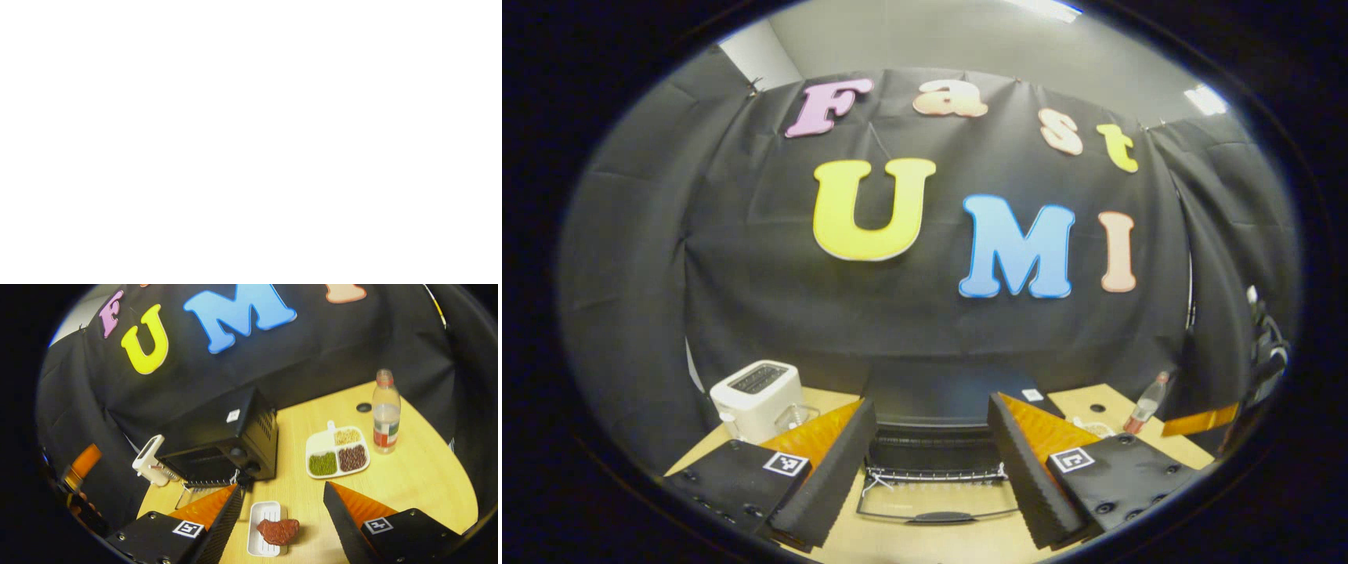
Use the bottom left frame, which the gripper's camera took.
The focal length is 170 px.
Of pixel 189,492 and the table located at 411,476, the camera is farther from pixel 189,492.
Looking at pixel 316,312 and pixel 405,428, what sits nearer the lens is pixel 405,428.
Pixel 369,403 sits 42.0cm from the camera.
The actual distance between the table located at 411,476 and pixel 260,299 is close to 69.7cm.
